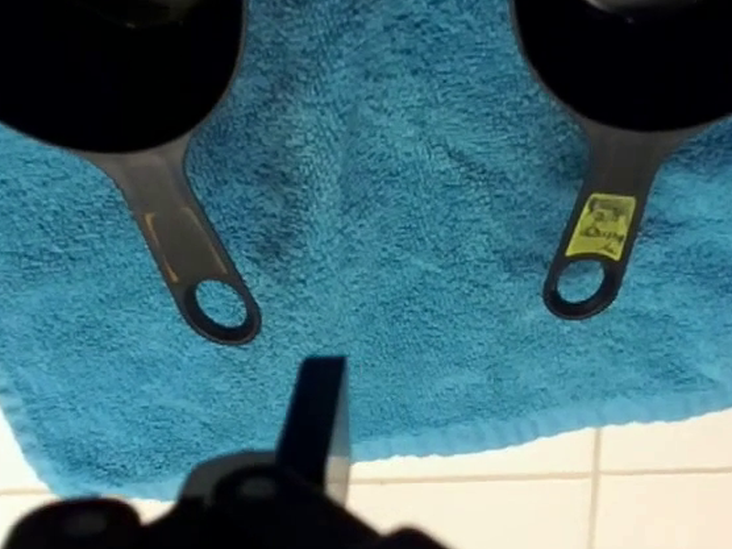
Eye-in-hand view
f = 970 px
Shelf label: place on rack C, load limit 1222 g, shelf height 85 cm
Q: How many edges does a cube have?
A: A cube has twelve edges.
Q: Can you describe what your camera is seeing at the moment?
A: Two dark pans with holes in the ends of their handles are on a blue towel over pale tiles, with part of my dark gripper showing at the bottom.
Q: From the surface at column 253, row 311, how far is the surface at column 302, row 163, in cm? Reply in plain English.
A: Measured in 3D, the distance from the surface at column 253, row 311 to the surface at column 302, row 163 is 4.7 cm.
Q: Is the handle at column 169, row 216 nearer than 11 cm to the camera or not? Return a boolean.
A: False
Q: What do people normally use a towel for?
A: Drying things
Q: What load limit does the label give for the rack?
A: The label gives a load limit of 1222 g.
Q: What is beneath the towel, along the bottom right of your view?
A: It is a surface of pale tiles.
